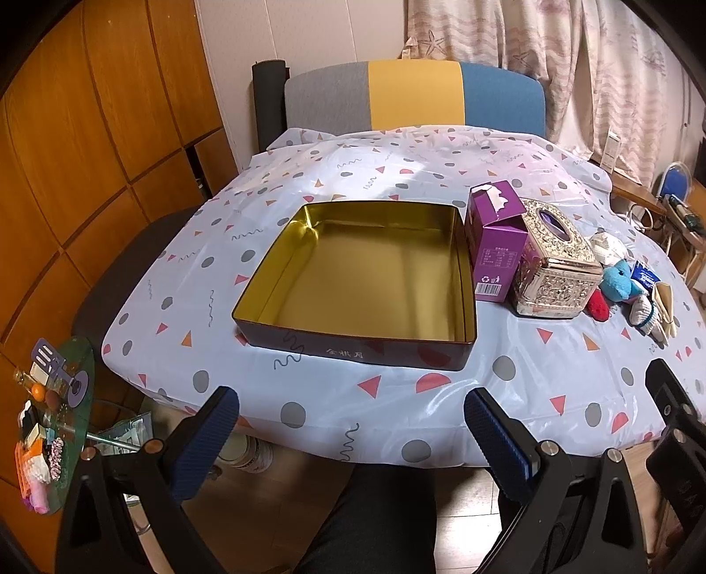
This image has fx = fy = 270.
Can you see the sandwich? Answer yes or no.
no
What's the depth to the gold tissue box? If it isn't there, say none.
0.246 m
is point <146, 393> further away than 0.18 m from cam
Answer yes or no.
yes
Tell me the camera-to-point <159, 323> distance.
0.401 m
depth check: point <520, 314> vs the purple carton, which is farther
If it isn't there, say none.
point <520, 314>
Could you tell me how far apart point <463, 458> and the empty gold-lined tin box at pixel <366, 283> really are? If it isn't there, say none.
0.265 m
